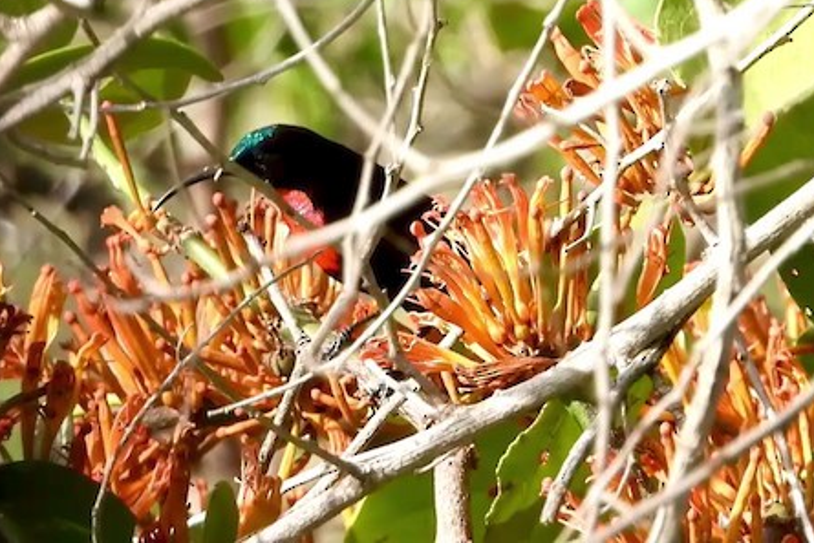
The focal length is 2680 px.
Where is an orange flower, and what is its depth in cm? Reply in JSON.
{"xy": [597, 127], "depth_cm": 74.0}
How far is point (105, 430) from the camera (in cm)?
70.2
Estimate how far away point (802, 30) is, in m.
0.728
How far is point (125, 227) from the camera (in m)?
0.775
